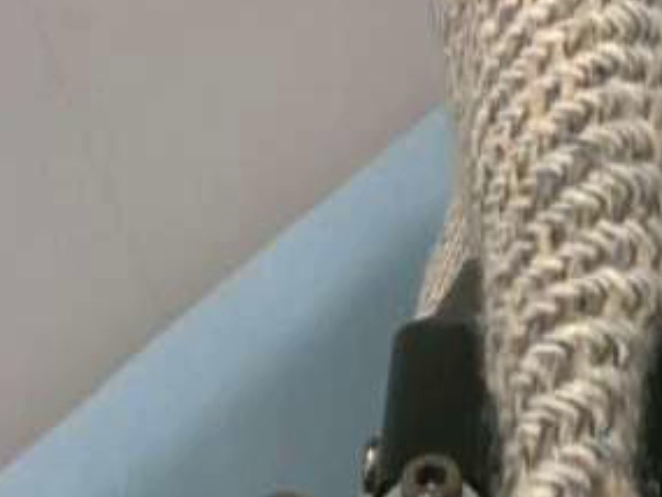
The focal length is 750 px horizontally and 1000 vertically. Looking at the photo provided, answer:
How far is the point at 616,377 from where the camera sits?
9.5cm

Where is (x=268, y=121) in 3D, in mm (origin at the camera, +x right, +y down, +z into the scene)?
(-59, -93, 774)

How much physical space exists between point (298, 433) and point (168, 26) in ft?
0.96

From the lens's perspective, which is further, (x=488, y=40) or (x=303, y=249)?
(x=303, y=249)

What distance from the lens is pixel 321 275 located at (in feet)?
2.27

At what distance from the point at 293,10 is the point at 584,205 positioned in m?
0.69

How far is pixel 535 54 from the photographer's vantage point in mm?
113

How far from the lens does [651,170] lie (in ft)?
0.34

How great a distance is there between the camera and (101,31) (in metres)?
0.68

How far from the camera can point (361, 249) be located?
705 mm

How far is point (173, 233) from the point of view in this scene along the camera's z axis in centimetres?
73.8

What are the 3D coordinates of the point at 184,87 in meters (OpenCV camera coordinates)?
(-0.129, -0.109, 0.724)

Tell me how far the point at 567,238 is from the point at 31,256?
638 mm

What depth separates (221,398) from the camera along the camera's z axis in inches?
25.10

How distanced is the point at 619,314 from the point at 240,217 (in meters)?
0.69

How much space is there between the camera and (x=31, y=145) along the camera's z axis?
665 mm

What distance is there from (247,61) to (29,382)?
291 millimetres

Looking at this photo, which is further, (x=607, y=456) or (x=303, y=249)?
(x=303, y=249)

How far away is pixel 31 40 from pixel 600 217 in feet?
2.06

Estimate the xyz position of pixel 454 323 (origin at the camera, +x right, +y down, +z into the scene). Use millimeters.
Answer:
(20, 9, 120)

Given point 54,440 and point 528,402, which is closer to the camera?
point 528,402
